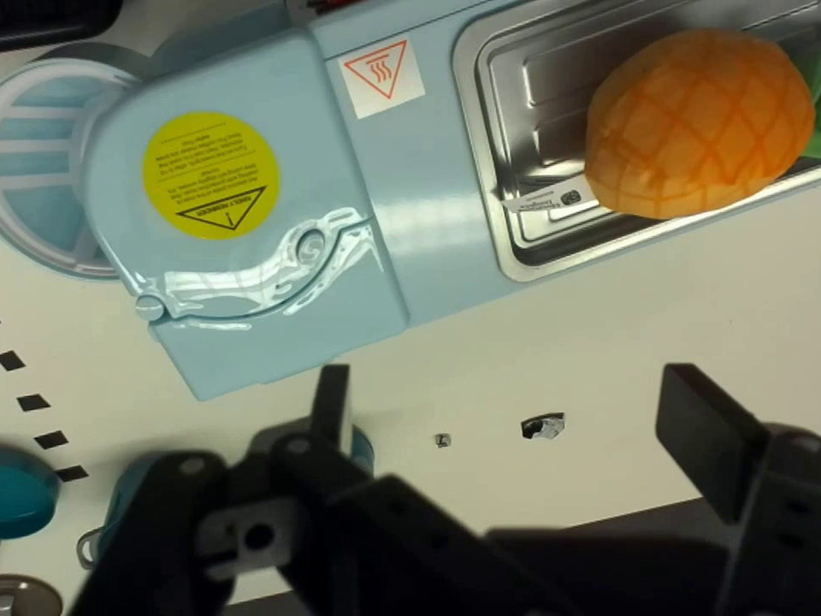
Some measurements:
how far the white counter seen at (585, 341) from the small round stud seen at (150, 308) Answer: approx. 47.0 cm
How wide is the yellow label where the fingers would close on it? Answer: approx. 6.5 cm
Can you tell how far the lid is from the camera? Answer: approx. 30.8 cm
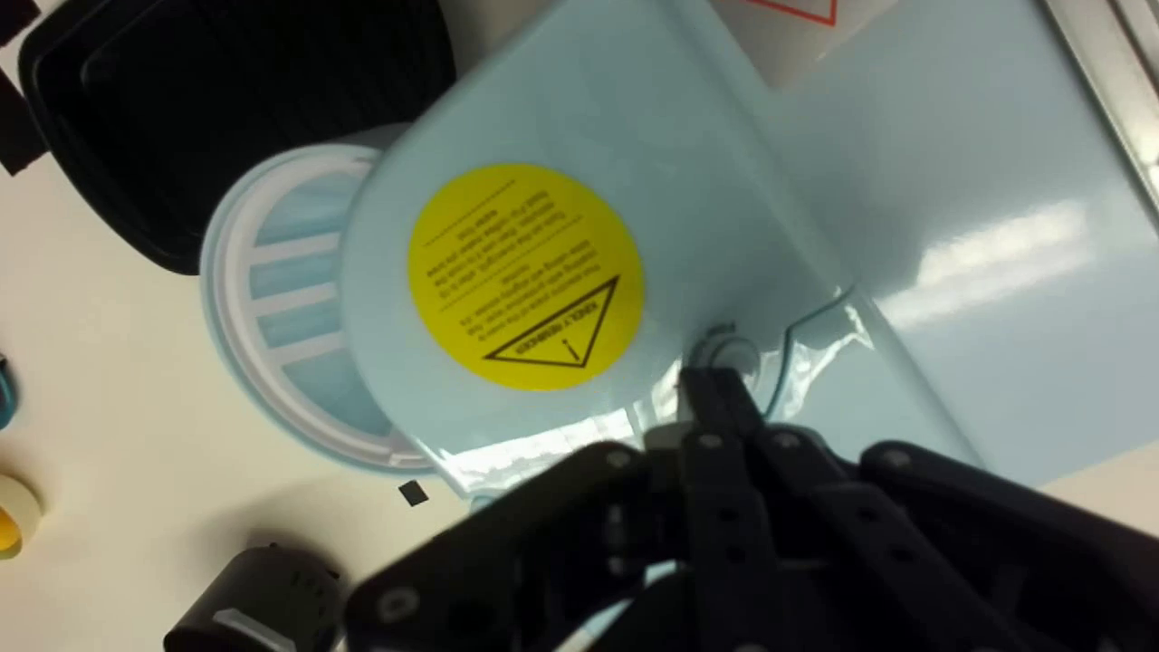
how far the yellow sticker seen at (525, 275) from the round button seen at (736, 352) Answer: approx. 5.9 cm
How wide is the yellow sticker where the fingers would close on it? Answer: approx. 6.4 cm
Can you tell how far the round button is from the camera? Answer: approx. 17.2 cm
